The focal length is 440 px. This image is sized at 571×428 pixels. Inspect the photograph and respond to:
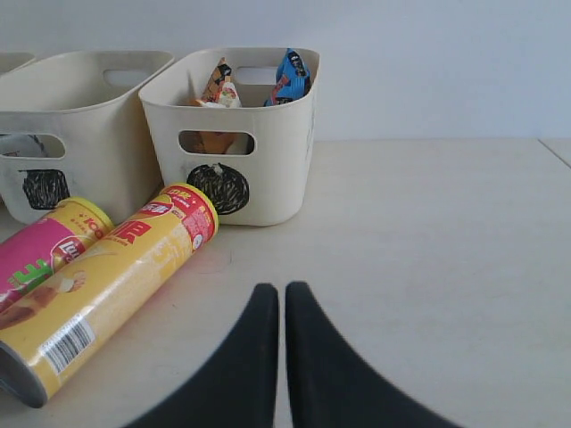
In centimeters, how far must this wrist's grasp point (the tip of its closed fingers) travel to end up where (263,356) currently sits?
4.1

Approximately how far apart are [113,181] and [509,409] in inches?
16.07

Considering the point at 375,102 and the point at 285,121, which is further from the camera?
the point at 375,102

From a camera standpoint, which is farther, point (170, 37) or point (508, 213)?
point (170, 37)

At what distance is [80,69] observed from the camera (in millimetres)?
639

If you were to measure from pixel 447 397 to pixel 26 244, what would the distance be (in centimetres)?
33.9

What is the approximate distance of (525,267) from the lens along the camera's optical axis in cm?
42.5

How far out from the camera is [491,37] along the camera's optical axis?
1.973 feet

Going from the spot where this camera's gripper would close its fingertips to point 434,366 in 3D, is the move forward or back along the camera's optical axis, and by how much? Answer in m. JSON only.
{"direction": "forward", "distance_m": 0.212}

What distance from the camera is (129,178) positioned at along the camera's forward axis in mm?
483

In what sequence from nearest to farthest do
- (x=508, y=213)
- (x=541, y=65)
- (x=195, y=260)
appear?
(x=195, y=260), (x=508, y=213), (x=541, y=65)

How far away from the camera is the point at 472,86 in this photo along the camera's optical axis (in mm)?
640

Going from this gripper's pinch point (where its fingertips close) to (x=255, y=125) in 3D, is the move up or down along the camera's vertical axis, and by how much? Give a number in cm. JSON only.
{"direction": "up", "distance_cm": 9.9}

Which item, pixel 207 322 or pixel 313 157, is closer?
pixel 207 322

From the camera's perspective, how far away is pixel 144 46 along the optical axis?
2.086ft

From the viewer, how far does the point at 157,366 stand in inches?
13.34

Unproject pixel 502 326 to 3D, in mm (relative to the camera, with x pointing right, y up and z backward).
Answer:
(178, -106, -363)

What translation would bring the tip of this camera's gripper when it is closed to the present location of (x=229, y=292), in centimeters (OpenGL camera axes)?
(-5.0, -5.6, -28.6)

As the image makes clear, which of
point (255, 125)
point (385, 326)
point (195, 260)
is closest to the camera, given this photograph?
point (385, 326)

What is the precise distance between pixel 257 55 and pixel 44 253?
15.51 inches

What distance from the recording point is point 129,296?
0.342 m

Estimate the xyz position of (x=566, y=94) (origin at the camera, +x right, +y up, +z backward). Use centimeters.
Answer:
(40.5, 14.8, -63.8)

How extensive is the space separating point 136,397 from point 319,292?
0.172 m

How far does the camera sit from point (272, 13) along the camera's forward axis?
0.601m

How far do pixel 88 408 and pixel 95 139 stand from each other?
0.245 metres

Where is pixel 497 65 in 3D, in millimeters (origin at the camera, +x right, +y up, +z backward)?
(298, 184, -622)

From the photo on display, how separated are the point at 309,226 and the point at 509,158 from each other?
33.1cm
